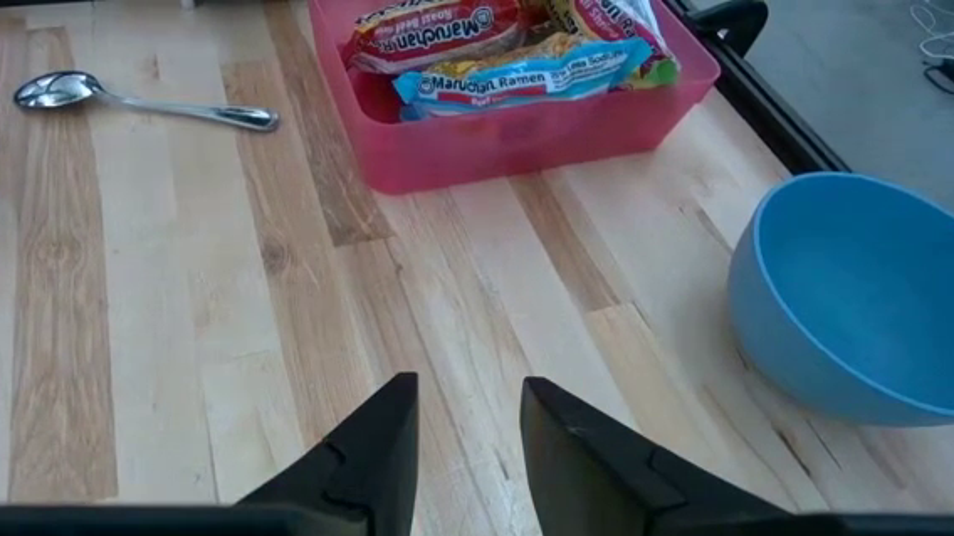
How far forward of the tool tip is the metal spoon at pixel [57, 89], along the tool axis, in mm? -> Around 302 mm
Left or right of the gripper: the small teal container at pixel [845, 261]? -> Right
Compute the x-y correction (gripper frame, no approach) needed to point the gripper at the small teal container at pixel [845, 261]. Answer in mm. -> Right 255 mm and down 39 mm
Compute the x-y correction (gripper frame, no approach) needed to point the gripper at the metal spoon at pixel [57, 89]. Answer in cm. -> Left 26 cm and up 6 cm
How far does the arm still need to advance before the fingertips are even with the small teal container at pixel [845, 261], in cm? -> Around 23 cm
